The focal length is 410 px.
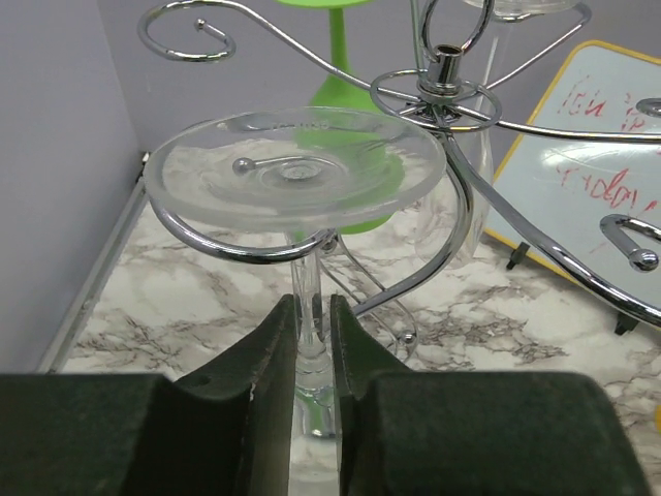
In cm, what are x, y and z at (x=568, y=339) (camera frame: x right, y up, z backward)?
(28.5, -10.5, -48.8)

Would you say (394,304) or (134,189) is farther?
(134,189)

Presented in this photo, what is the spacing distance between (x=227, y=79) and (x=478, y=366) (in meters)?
0.513

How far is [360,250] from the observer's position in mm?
553

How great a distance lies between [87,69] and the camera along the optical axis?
0.499 meters

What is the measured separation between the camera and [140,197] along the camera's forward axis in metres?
0.590

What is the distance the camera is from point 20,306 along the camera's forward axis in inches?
15.82

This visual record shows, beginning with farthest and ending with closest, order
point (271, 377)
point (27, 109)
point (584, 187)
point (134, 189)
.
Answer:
point (134, 189)
point (584, 187)
point (27, 109)
point (271, 377)

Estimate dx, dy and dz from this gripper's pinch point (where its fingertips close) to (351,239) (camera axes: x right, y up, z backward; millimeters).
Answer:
(31, 38, -417)

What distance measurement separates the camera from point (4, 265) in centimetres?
37.8

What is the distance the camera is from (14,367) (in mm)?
399

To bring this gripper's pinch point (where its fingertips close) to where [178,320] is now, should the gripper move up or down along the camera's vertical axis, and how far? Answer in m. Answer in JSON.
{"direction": "down", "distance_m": 0.056}

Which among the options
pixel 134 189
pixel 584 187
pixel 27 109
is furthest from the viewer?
pixel 134 189

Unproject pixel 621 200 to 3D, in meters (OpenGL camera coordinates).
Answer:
(0.360, 0.065, -0.501)

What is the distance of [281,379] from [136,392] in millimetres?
62

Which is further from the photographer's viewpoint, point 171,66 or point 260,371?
point 171,66

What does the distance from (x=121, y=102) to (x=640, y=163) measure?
71.2 centimetres

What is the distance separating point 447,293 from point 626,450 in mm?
503

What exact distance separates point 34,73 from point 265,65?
279 millimetres

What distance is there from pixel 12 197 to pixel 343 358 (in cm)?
43.5

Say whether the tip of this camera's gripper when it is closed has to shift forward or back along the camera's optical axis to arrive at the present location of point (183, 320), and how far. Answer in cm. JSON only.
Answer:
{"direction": "forward", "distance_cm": 30.0}

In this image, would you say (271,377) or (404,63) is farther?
(404,63)

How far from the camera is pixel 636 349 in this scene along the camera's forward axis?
48.8 centimetres

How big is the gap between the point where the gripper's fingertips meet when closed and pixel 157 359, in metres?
0.332

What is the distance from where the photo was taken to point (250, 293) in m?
0.484

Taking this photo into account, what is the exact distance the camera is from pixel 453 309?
501mm

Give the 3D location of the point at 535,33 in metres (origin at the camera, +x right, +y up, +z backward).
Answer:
(0.269, 0.293, -0.534)
